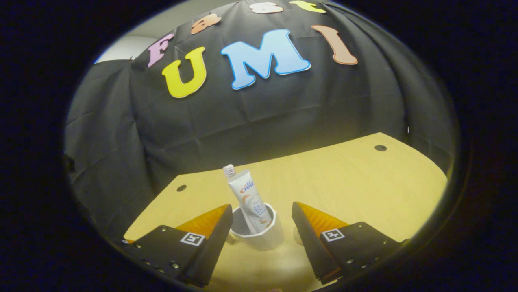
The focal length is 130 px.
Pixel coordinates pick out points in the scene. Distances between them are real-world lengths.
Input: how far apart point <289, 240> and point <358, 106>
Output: Around 61.7 cm.
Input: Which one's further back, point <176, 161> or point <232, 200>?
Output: Point <176, 161> is farther.
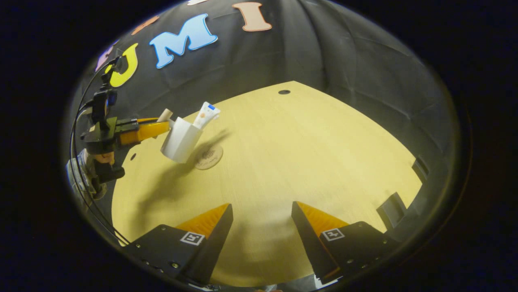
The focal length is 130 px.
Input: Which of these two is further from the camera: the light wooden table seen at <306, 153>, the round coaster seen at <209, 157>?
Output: The round coaster, by depth.
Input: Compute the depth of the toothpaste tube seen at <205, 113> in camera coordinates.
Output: Close to 25.8 cm.
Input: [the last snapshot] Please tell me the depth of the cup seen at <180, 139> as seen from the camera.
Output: Maybe 22.4 cm.
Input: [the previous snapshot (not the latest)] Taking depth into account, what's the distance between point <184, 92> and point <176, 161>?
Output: The distance is about 42.7 cm.
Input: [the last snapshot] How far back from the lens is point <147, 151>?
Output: The camera is 42.6 cm from point <147, 151>.
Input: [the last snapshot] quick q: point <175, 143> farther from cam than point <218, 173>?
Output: No
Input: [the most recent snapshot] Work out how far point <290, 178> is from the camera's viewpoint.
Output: I'd estimate 22.2 cm.
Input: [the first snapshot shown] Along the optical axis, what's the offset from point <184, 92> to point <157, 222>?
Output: Roughly -30.8 cm.
